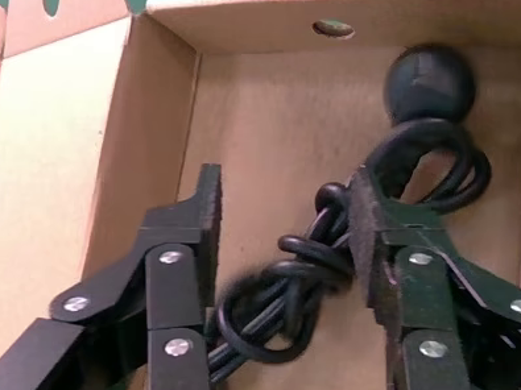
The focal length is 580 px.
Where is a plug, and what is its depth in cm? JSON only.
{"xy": [429, 81], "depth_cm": 23.9}
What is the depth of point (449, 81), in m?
0.237
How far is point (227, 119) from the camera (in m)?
0.304
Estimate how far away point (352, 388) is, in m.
0.252
